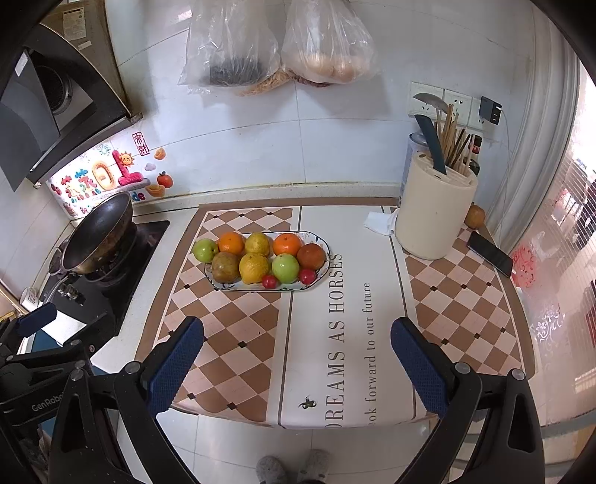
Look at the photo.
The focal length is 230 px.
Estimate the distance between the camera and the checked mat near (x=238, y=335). approx. 16.0 inches
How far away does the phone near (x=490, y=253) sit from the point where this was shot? approx. 17.4 inches
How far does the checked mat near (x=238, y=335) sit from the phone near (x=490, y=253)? approx. 24.9 inches
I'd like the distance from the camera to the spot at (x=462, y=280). approx. 16.5 inches
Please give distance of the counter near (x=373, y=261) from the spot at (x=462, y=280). approx. 8.8 inches
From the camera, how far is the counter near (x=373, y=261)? approx. 19.1 inches
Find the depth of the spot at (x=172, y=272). approx. 20.5 inches
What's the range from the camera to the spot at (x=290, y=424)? approx. 11.7 inches
